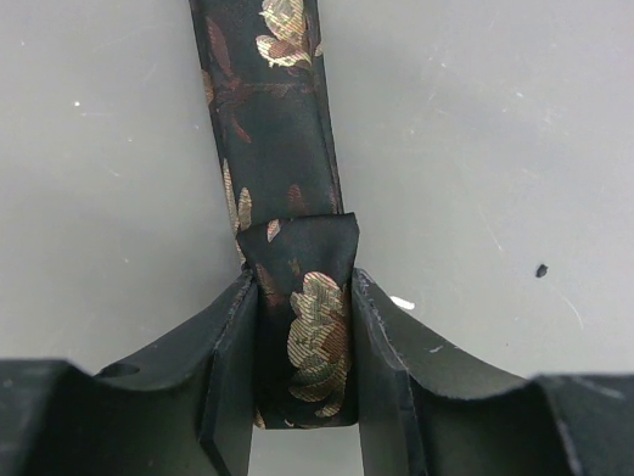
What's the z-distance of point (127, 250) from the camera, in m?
Estimated at 0.152 m.

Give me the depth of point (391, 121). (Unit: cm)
About 14.9 cm from the camera.

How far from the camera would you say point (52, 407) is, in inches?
Point (52, 407) sits about 1.5 in away.

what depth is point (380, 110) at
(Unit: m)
Roughly 0.149 m.

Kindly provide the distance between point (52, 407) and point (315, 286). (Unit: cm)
9.7 cm or so.

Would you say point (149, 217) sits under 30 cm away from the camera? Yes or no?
yes

